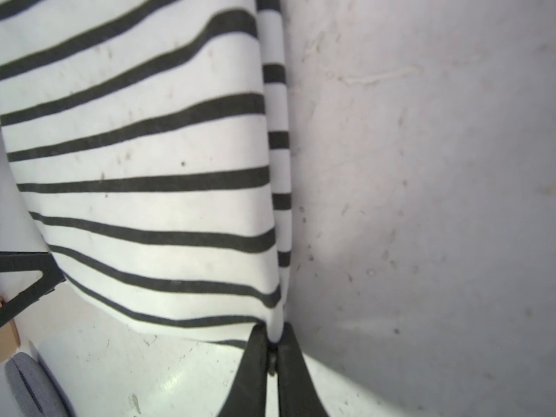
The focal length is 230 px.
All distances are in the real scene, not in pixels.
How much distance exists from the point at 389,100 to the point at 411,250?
4.0cm

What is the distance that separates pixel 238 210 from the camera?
0.252 feet

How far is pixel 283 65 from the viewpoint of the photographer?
6.9cm

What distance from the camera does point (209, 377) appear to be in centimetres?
13.3

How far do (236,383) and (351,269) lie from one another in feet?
0.153

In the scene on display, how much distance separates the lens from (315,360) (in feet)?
0.312

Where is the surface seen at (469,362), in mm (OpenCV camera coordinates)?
(54, 41, 69)

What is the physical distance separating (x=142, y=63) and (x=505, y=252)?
11.3cm

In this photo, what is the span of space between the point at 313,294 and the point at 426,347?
0.036 metres

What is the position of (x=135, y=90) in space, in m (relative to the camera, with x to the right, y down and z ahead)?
(-0.048, -0.037, 0.075)

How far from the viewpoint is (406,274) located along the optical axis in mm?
72

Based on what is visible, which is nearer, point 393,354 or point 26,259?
point 393,354

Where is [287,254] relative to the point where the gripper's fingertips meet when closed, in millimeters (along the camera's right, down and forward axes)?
(8, -32, -8)

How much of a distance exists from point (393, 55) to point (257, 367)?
0.089m

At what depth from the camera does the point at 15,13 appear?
0.091m

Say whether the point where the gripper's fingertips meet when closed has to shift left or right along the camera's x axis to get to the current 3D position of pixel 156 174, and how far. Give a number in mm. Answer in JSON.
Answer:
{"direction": "left", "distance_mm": 39}

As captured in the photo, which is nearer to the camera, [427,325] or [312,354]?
[427,325]

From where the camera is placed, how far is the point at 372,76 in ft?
0.209

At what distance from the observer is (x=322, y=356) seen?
0.306 ft

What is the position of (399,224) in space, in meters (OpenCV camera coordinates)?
(0.035, 0.004, 0.070)

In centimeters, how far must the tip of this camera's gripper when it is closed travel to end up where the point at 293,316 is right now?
1.3

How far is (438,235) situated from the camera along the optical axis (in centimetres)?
6.6

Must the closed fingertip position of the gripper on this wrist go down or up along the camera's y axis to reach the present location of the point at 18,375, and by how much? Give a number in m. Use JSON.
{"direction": "down", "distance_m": 0.167}

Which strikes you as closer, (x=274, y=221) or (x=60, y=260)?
(x=274, y=221)

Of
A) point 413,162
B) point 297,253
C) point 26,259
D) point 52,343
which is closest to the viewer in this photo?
point 413,162

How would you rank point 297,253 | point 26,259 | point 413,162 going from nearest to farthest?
point 413,162 → point 297,253 → point 26,259

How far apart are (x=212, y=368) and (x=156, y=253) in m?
0.076
